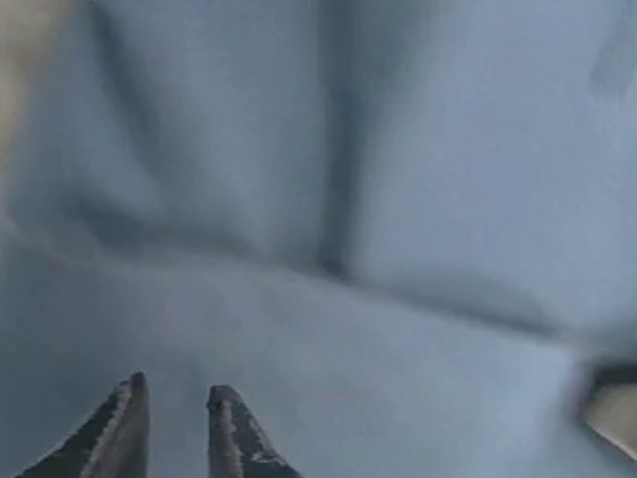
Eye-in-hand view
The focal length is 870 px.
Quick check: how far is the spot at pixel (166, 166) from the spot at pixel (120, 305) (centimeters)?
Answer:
Approximately 2.8 centimeters.
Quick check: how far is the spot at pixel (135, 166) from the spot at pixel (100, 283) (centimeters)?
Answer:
Approximately 2.3 centimeters.
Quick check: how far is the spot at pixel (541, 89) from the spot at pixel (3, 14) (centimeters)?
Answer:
Approximately 13.0 centimeters.
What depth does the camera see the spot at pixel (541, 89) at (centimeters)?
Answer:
That's 21.8 centimeters.
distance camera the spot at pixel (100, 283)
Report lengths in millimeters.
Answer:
160 millimeters.
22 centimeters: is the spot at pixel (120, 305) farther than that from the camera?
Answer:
No
